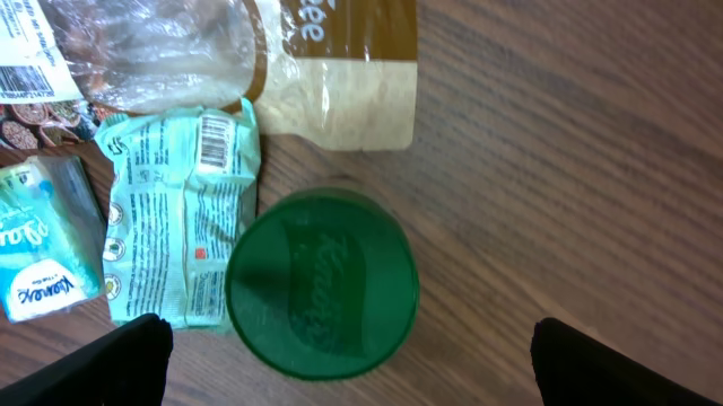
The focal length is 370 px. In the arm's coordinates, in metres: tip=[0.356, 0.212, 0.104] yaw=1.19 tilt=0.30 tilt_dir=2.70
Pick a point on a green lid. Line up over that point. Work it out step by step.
Green lid: at (322, 282)
Where the gripper would land: (356, 295)
Error right in the picture ≈ -0.011 m
Error up in the picture ≈ 0.004 m
Picture right, in the arm's axes = (cos(yaw), sin(yaw)) = (cos(1.19), sin(1.19)) = (0.372, 0.928)
Picture up, in the arm's axes = (-sin(yaw), cos(yaw)) = (-0.928, 0.372)
Move = error right · picture right + error up · picture up = -0.011 · (0.372, 0.928) + 0.004 · (-0.928, 0.372) = (-0.008, -0.009) m
Goal = tip + move = (0.356, 0.212) + (-0.008, -0.009) = (0.348, 0.203) m
Distance to move = √((-0.008)² + (-0.009)²) = 0.012 m
Lined up before the move (within 0.02 m)? 0.012 < 0.02, so yes
